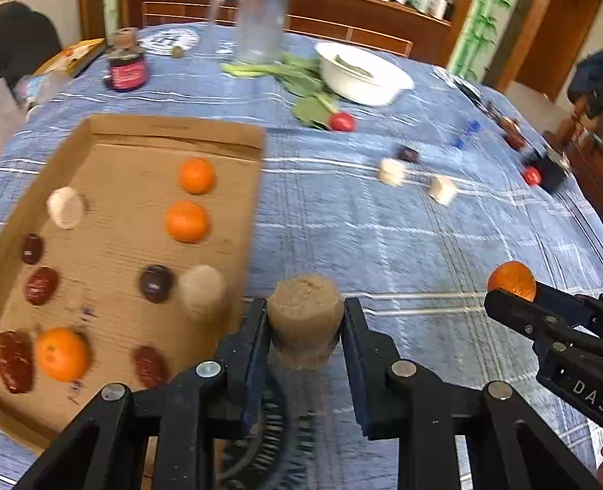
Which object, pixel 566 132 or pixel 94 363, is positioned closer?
pixel 94 363

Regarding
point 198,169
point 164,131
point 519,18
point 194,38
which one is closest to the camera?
point 198,169

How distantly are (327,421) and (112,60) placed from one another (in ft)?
1.569

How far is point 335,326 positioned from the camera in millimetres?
106

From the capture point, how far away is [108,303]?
0.200 metres

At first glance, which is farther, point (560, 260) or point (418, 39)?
point (418, 39)

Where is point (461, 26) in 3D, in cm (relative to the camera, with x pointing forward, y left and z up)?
(75.7, -51.6, 69.1)

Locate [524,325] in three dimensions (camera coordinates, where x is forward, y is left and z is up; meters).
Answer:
(0.137, -0.118, -0.045)

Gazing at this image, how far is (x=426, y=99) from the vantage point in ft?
1.608

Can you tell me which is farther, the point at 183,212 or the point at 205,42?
the point at 205,42

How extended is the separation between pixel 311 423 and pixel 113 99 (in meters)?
0.437

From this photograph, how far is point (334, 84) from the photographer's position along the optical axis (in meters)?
0.406

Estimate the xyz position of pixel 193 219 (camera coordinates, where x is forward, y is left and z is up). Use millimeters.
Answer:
(231, 82, 18)

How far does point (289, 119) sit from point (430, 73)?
41.4 cm

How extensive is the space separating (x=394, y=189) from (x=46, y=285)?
0.338m

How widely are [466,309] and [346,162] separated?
19.5 cm

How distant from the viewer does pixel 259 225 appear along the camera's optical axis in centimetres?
27.1

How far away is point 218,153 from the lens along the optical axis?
1.014ft

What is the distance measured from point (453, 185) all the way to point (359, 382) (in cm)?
30.7

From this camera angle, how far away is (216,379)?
7.3 centimetres

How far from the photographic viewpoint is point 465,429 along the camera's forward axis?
63 millimetres

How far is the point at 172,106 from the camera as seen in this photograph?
1.172 feet

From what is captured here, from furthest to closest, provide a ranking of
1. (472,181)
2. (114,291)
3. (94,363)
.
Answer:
(472,181) > (114,291) > (94,363)
